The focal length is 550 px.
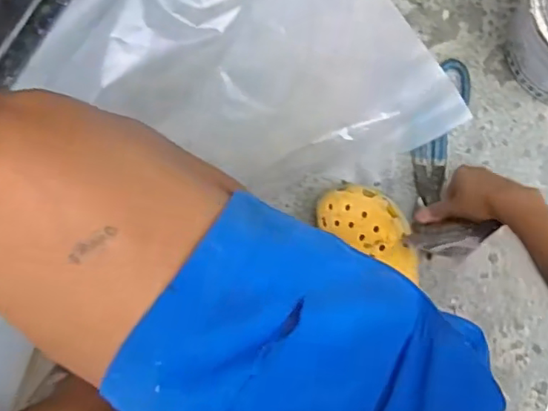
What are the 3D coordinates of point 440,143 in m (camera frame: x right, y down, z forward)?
(0.215, -0.080, 0.681)

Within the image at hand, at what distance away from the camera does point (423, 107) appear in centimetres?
66.2

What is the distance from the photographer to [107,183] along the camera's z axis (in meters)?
0.327

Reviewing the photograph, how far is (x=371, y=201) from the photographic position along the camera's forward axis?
663mm

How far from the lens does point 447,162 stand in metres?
0.679

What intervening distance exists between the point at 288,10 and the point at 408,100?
199 millimetres

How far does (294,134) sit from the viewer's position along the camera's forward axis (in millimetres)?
630

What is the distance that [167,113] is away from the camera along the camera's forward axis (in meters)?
0.556

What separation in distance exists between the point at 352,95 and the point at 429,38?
157 millimetres

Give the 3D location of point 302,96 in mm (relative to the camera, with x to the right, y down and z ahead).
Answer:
(34, -119, 595)

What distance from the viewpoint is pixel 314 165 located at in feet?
2.348

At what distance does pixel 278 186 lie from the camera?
2.403 ft

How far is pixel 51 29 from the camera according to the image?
0.543 meters

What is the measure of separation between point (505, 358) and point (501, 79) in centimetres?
36.0

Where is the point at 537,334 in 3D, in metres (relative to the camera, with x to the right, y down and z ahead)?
(0.335, 0.165, 0.661)

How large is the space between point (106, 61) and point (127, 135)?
0.616ft
